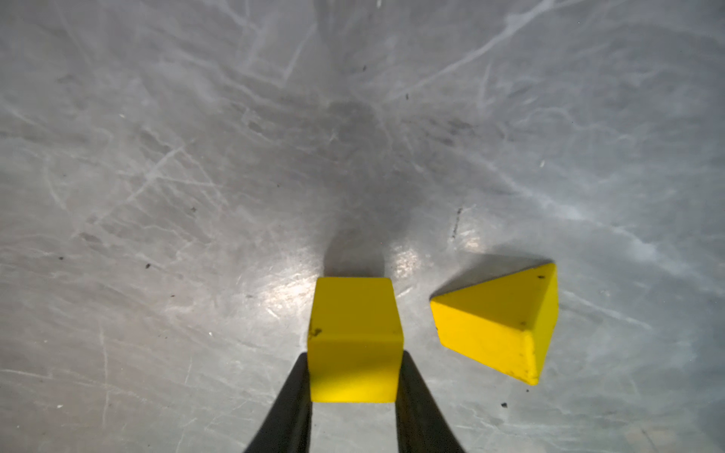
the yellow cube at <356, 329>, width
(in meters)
approx. 0.029 m
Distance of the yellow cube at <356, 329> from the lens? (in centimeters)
approx. 8.1 cm
